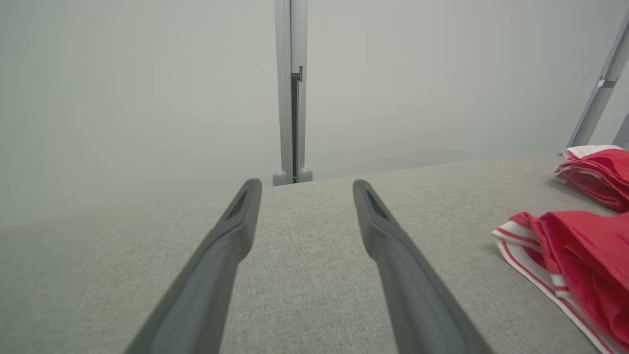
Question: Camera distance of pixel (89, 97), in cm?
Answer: 47.0 cm

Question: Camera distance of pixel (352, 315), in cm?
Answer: 17.0 cm

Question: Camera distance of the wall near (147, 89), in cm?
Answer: 49.2 cm

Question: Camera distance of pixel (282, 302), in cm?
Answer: 17.9 cm

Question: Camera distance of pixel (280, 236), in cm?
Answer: 24.7 cm

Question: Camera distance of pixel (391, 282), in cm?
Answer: 6.6 cm

